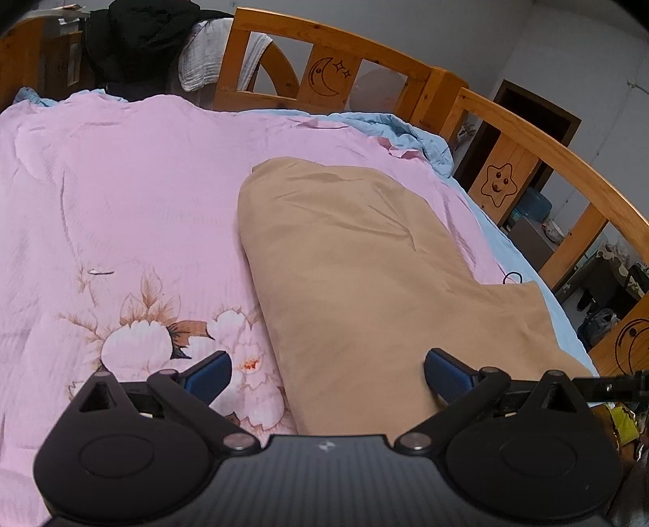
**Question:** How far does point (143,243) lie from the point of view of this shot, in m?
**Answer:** Around 0.230 m.

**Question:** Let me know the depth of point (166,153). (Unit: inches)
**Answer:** Around 13.5 in.

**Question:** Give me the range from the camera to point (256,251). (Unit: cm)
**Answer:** Around 21.8 cm.

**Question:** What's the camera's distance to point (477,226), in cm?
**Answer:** Around 48.1 cm.

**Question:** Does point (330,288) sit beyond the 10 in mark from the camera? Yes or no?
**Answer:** No.

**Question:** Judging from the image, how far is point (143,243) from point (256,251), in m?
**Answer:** Around 0.115 m.

